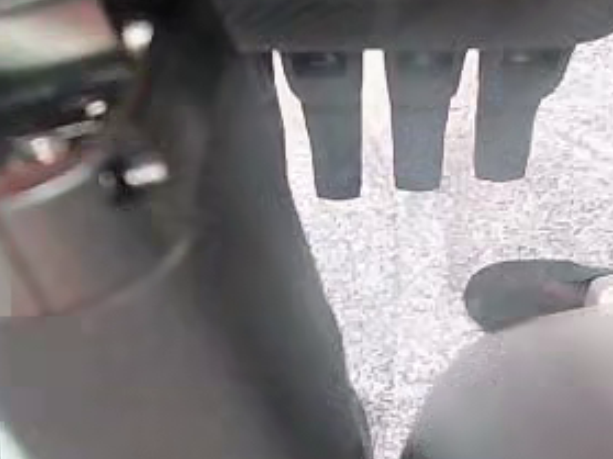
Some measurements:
The camera is separated from point <594, 258> by 23.4 inches.
Measured point to point, point <368, 233> and point <400, 262> are 1.7 inches apart.
Relative to the camera, point <255, 227> sits at a depth of 2.7 inches.
